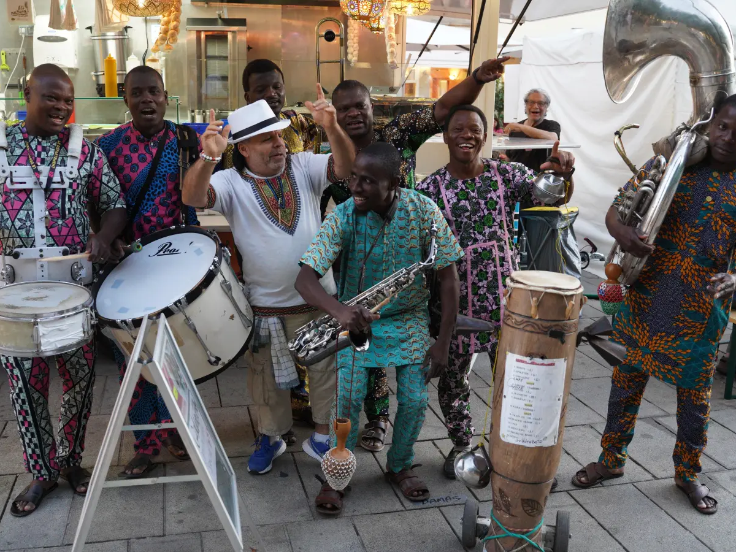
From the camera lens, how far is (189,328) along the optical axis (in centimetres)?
330

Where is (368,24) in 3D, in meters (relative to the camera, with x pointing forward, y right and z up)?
(6.17, 0.01, 2.13)

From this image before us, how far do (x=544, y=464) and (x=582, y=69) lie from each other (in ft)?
27.4

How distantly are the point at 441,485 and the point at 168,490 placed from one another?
1.42 m

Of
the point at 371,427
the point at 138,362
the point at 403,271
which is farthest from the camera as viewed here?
the point at 371,427

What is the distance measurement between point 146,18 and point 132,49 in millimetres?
630

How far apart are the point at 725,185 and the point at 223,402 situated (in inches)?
131

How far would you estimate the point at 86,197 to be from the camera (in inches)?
141

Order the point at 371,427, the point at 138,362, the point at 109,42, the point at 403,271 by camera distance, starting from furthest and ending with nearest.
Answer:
1. the point at 109,42
2. the point at 371,427
3. the point at 403,271
4. the point at 138,362

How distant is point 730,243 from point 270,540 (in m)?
2.55

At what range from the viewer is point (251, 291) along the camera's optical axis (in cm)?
380

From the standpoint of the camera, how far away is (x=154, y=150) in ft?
12.4

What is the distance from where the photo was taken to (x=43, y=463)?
3.57 metres

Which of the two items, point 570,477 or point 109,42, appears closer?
point 570,477

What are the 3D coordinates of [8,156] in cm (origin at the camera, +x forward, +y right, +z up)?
(332, -165, 55)

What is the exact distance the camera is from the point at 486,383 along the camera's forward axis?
17.7 ft

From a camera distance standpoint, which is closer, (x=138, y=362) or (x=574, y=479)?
(x=138, y=362)

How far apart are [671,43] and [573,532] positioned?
2.39 metres

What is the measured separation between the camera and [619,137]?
3612mm

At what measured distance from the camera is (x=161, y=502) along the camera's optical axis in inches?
143

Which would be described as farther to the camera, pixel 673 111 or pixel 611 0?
pixel 673 111

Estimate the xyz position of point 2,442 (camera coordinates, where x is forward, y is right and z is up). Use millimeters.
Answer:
(4263, -2147, -979)

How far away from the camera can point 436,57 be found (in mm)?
15224
